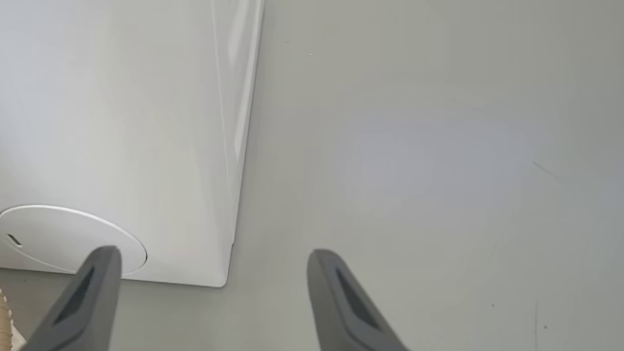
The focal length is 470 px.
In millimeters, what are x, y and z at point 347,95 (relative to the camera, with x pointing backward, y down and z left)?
(-509, -81, -34)

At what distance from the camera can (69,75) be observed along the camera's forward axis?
0.176 meters

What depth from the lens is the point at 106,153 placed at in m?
0.218

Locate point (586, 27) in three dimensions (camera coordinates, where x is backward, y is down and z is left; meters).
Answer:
(-0.598, -0.162, -0.295)

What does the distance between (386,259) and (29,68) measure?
307 mm

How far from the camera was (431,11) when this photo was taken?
1.975 ft

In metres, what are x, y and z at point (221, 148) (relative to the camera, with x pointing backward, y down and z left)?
(-0.247, -0.014, 0.047)

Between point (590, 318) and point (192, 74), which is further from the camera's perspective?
point (590, 318)

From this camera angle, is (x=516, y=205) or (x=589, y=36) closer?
(x=516, y=205)

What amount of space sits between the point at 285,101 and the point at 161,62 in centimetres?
32.6

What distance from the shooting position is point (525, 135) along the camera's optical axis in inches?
19.44

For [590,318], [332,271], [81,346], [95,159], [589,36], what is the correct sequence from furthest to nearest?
[589,36] → [590,318] → [95,159] → [332,271] → [81,346]

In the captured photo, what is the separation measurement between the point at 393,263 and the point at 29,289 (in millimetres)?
296

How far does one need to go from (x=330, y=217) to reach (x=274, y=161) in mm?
76

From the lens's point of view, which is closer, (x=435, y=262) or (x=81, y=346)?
(x=81, y=346)

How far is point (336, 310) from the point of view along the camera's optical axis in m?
0.085

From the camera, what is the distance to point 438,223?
1.403 feet

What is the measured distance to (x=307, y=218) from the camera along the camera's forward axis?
418 millimetres

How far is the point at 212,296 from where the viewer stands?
0.367m

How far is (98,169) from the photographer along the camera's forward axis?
0.229 m

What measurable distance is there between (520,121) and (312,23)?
0.241 metres

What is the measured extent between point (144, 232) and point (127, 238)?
1.7cm

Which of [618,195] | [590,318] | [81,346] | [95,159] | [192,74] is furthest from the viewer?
[618,195]
